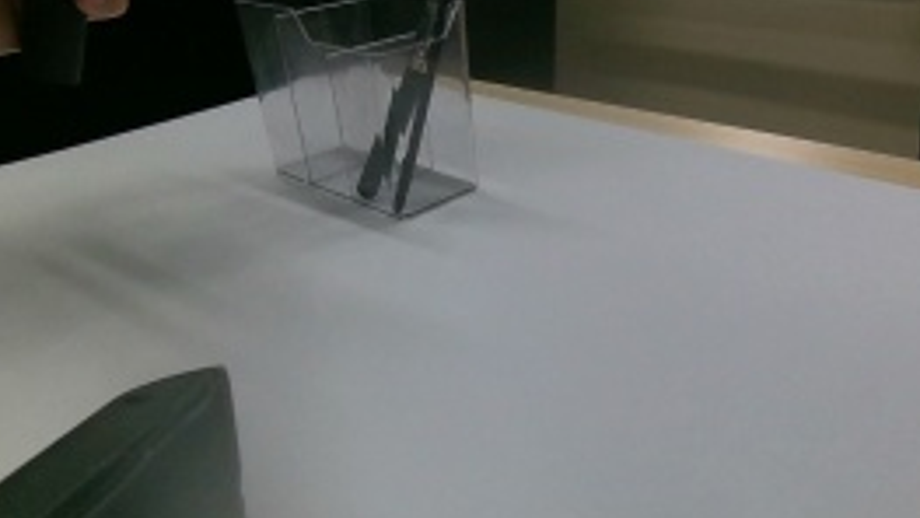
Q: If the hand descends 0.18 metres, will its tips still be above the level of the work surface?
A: No.
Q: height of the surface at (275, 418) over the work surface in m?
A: Roughly 0.000 metres.
